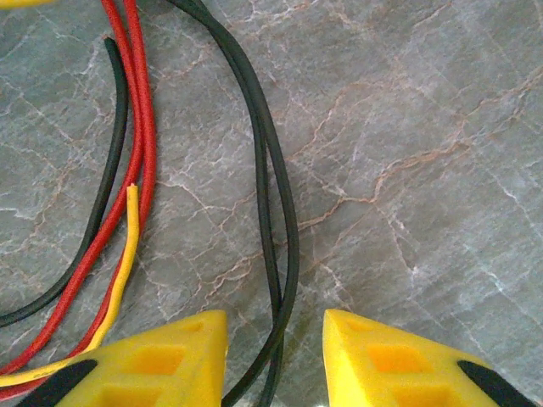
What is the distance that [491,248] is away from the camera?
0.093 metres

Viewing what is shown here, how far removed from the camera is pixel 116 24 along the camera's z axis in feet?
0.319

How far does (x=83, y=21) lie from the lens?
0.101 m

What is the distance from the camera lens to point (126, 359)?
66 mm

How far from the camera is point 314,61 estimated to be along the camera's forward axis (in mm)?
96

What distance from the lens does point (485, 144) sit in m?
0.093

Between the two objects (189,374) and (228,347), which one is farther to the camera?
(228,347)

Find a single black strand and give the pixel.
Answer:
(111, 153)

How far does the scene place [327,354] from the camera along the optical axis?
0.087m

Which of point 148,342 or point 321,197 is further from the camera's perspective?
point 321,197

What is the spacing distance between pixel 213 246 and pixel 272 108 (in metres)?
0.044

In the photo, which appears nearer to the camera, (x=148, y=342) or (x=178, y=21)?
(x=148, y=342)

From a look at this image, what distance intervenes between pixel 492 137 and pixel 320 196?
2.01 inches

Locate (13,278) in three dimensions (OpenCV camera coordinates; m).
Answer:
(-0.082, 0.024, 0.103)

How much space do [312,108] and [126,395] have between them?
81 millimetres

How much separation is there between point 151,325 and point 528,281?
0.359 feet

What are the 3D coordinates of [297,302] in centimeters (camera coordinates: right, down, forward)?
(0.7, 3.0, 9.6)

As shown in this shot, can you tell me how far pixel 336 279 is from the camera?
9.6 cm
